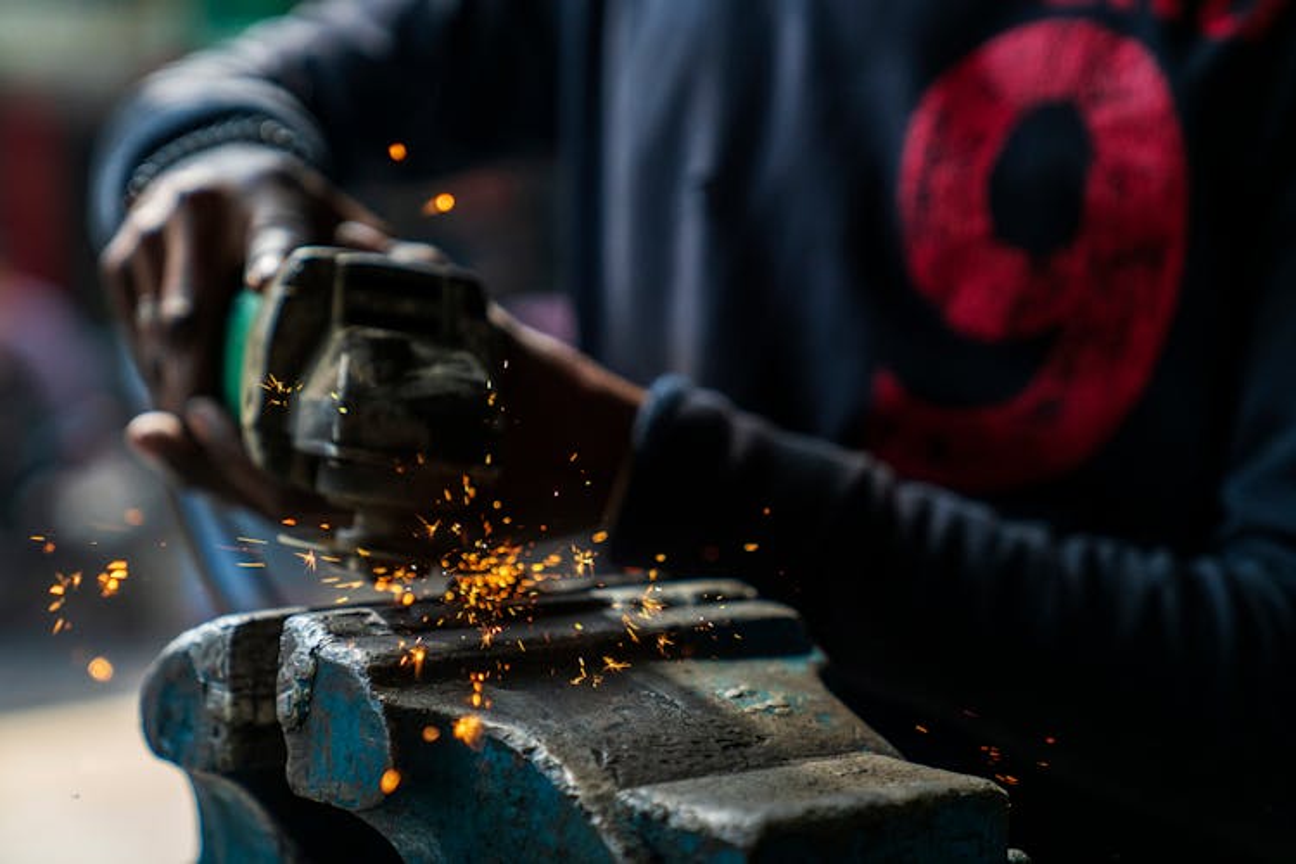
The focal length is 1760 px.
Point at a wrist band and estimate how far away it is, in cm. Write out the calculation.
Position in the image: (216, 139)
Edges: (127, 182), (289, 127)
Span in pixels = √((289 − 127)² + (182 − 127)²) = 171 px
Actual span ≈ 8.2 cm
Depth = focal length × actual span ÷ span in pixels = 1760 × 8.2 ÷ 171 = 84.4 cm
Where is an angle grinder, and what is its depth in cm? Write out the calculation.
Position in the image: (368, 396)
Edges: (306, 247), (438, 559)
Span in pixels = √((438 − 306)² + (559 − 247)²) = 339 px
Actual span ≈ 11.1 cm
Depth = focal length × actual span ÷ span in pixels = 1760 × 11.1 ÷ 339 = 57.6 cm
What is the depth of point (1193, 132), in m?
0.811
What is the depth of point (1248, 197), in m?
0.813
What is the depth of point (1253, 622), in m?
0.749
